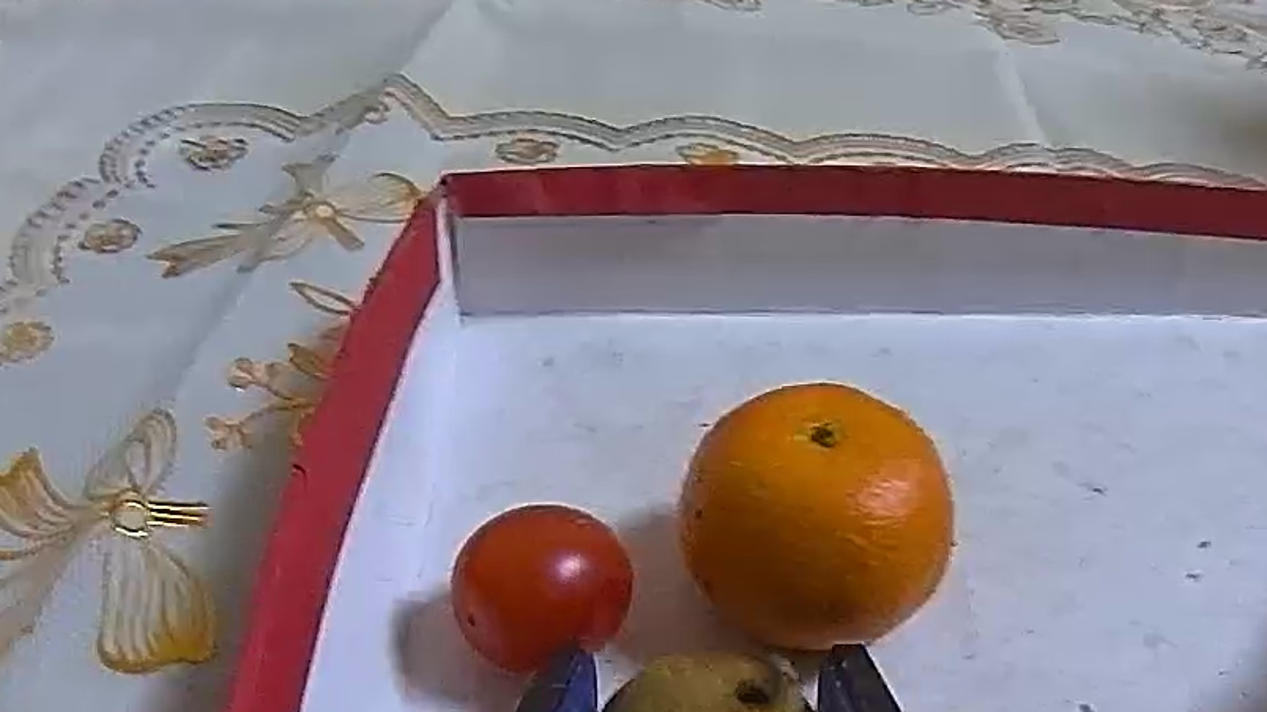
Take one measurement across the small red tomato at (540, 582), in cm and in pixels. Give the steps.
True span ≈ 2.7 cm
Opposite edges: (453, 612), (625, 555)
Apparent span = √((625 − 453)² + (612 − 555)²) = 181 px
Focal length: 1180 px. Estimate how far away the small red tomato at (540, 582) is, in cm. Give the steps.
Distance from the camera = focal length × true span ÷ apparent span = 1180 × 2.7 ÷ 181 = 17.6 cm
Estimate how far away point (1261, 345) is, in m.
0.26
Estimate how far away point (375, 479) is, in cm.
19.2
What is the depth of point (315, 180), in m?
0.32
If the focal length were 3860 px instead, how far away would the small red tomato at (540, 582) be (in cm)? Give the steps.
Distance from the camera = focal length × true span ÷ apparent span = 3860 × 2.7 ÷ 181 = 57.6 cm
